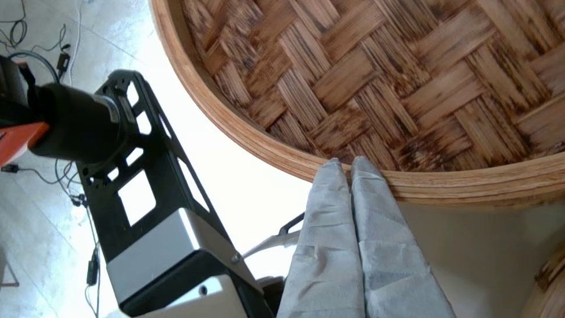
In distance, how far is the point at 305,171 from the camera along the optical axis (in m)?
0.138

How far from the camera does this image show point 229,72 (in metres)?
0.168

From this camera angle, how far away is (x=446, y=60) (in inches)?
4.64

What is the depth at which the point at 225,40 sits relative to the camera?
0.168 m

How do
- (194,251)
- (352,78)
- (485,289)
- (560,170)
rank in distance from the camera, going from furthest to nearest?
(194,251) > (485,289) > (352,78) > (560,170)

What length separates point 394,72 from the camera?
0.415 ft

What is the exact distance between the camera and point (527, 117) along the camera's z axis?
107 millimetres

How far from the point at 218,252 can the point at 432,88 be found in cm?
32.4

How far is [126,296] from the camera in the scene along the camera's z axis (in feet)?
1.341

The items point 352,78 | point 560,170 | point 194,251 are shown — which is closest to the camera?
point 560,170

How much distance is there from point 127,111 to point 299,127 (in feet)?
1.251

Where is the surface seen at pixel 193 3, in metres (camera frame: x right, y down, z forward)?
(-0.041, -0.072, 0.179)

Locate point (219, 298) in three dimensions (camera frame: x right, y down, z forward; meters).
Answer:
(-0.058, 0.130, 0.347)

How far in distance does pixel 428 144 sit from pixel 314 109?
45 millimetres

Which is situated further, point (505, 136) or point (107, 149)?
point (107, 149)

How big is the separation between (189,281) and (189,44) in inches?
11.42

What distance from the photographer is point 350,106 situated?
137mm

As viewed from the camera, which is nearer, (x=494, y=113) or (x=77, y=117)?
(x=494, y=113)

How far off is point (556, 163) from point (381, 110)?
0.057 m

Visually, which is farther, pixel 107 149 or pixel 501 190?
pixel 107 149

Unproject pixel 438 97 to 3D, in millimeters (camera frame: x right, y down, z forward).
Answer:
(52, -21, 120)

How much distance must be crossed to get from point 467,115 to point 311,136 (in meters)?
0.058

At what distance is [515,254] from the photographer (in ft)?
0.756
